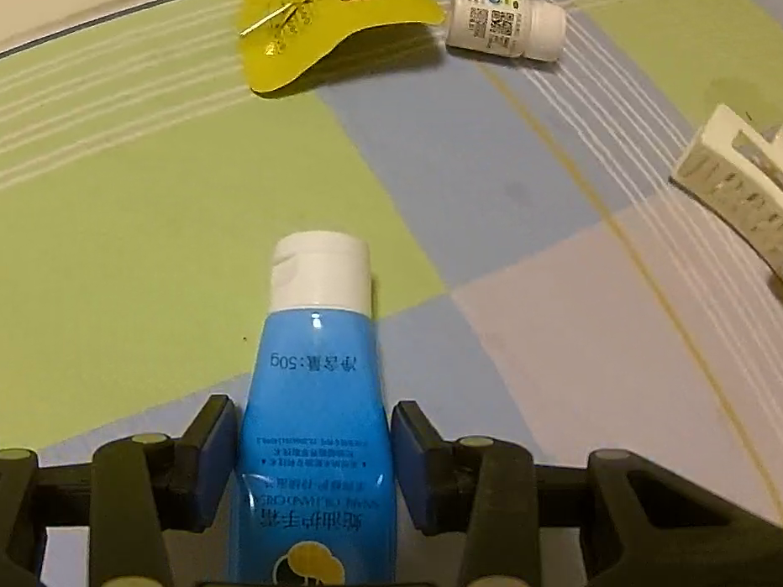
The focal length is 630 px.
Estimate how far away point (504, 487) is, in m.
0.09
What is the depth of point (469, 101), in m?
0.23
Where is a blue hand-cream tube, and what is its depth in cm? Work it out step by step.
Pixel: (313, 443)
Edge pixels: (245, 404), (384, 411)
Apparent span = sqrt((384 - 245)**2 + (411 - 404)**2) = 139 px
Actual span ~ 3.3 cm
Distance from the camera = focal length * actual span / apparent span = 630 * 3.3 / 139 = 15.0 cm
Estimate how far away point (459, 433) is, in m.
0.17
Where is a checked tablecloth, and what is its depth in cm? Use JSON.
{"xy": [81, 250], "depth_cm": 19.6}
